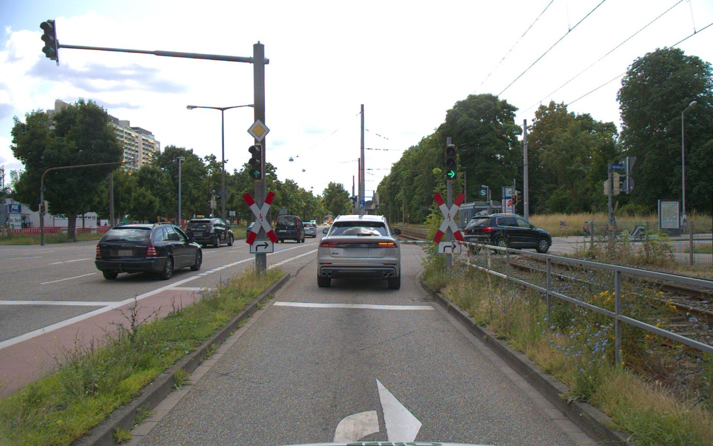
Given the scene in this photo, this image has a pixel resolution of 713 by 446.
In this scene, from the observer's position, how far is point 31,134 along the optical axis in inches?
1975

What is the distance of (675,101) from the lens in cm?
6198

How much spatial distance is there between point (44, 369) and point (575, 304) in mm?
5215

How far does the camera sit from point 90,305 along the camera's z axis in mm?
11012

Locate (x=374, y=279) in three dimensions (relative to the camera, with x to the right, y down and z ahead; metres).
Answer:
(0.29, 1.35, 14.02)

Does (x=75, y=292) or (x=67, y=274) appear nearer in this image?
(x=75, y=292)

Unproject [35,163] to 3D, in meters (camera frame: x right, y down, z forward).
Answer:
(-27.65, -4.48, 50.68)

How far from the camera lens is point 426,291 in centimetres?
1404

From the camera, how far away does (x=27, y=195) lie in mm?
61576

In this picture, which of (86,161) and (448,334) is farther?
(86,161)

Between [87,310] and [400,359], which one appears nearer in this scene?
[400,359]

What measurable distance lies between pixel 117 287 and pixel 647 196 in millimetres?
60587

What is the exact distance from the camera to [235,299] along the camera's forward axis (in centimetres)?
1051

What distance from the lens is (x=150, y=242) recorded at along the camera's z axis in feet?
48.2

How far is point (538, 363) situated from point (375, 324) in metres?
3.64

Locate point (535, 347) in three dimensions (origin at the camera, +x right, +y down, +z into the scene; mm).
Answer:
(1903, 1338, 6592)

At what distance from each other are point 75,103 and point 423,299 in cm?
5271

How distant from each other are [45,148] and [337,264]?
4527cm

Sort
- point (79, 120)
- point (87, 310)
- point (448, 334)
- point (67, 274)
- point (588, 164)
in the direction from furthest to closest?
point (588, 164)
point (79, 120)
point (67, 274)
point (87, 310)
point (448, 334)

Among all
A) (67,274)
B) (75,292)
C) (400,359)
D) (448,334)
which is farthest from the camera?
(67,274)

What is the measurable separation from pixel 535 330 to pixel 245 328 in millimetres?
4057

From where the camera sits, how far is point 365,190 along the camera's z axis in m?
50.4

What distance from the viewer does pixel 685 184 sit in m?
58.7
